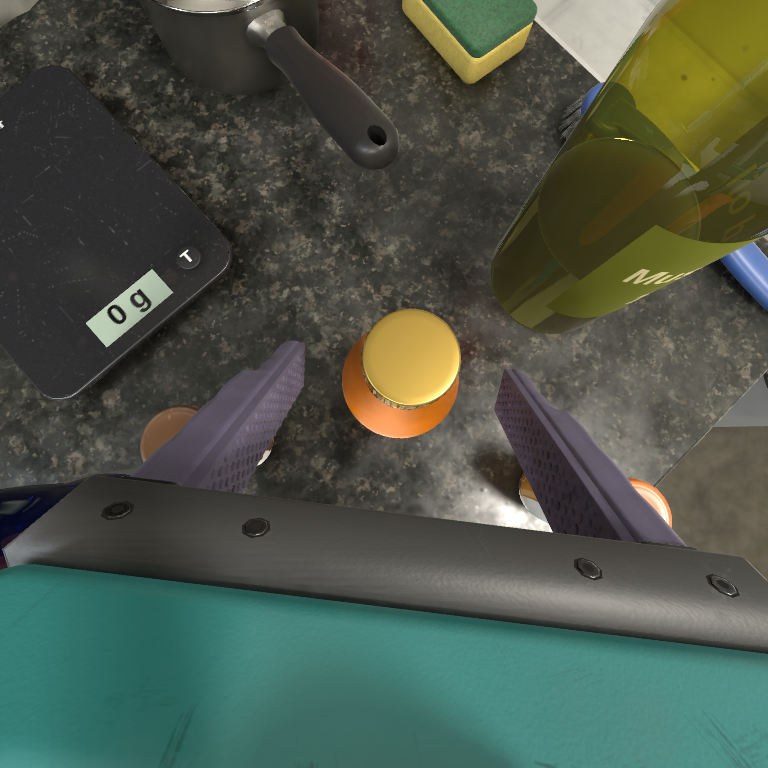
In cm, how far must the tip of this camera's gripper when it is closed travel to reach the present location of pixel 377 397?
5.3

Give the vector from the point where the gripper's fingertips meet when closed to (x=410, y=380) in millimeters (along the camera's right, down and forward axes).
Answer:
(0, 2, -70)

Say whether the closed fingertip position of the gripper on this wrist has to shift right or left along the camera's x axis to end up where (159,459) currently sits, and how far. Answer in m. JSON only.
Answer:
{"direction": "left", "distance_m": 0.066}

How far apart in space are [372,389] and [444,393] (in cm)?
2.7

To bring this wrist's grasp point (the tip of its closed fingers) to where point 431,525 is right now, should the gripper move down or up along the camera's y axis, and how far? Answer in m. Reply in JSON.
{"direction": "down", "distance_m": 0.030}

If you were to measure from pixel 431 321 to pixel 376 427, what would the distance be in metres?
0.067

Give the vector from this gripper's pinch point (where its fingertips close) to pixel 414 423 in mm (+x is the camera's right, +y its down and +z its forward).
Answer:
(4, 21, -28)

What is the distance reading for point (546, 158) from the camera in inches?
13.02

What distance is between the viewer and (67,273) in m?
0.291

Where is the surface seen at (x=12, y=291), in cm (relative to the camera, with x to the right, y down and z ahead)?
(-26.6, -6.6, 28.9)

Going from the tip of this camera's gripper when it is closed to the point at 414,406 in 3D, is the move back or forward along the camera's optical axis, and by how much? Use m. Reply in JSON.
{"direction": "back", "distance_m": 0.070}

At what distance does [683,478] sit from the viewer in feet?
3.938

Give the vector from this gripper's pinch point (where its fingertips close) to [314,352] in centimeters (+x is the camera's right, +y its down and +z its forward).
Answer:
(-6.2, -2.0, 9.9)

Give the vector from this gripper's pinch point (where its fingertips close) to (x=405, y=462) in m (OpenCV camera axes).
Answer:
(0.007, 0.062, 0.091)

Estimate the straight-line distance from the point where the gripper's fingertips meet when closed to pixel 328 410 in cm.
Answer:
11.0

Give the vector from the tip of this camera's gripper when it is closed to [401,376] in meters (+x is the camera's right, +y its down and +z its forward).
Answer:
(-0.003, 0.001, -0.070)

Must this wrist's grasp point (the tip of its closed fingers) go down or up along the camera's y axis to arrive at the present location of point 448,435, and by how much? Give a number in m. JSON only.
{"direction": "down", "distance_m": 0.042}

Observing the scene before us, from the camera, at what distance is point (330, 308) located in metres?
0.311

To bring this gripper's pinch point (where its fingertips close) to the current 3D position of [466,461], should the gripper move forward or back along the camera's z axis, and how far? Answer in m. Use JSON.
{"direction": "forward", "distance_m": 0.092}
